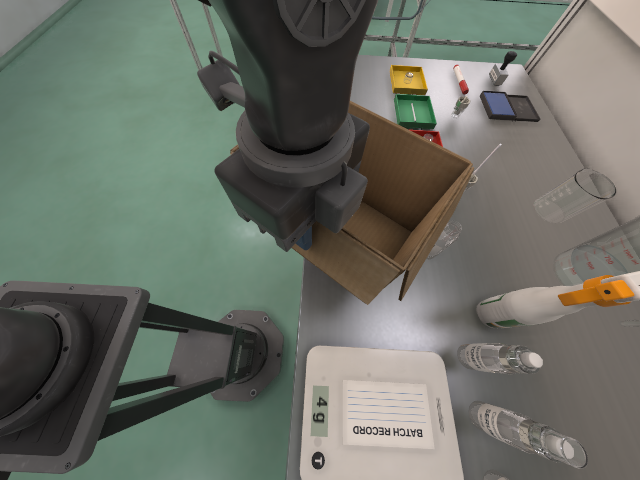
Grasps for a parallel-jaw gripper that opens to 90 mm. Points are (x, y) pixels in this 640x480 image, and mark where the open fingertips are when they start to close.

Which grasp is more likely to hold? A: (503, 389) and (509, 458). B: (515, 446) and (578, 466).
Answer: B

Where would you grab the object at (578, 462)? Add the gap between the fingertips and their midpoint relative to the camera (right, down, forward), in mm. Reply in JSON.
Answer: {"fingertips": [[542, 412], [546, 470]], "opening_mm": 52, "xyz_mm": [246, 220, 248]}

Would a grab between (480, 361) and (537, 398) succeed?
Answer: No

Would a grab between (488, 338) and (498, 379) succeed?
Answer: No

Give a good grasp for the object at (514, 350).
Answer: [[504, 340], [519, 379]]

